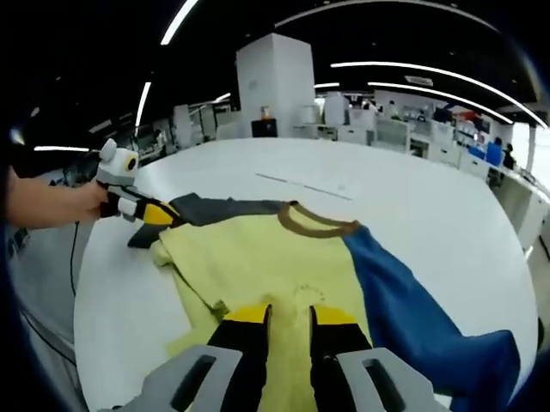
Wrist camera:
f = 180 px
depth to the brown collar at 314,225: 27 cm.
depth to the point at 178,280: 18 cm.
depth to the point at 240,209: 33 cm.
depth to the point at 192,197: 40 cm.
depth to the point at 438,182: 38 cm.
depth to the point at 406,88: 354 cm.
